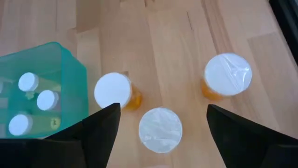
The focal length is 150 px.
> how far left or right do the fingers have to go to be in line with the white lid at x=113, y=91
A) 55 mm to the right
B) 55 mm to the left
B
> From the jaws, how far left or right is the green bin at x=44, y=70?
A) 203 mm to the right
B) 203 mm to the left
B
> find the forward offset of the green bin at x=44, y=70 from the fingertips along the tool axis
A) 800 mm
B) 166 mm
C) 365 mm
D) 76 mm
B
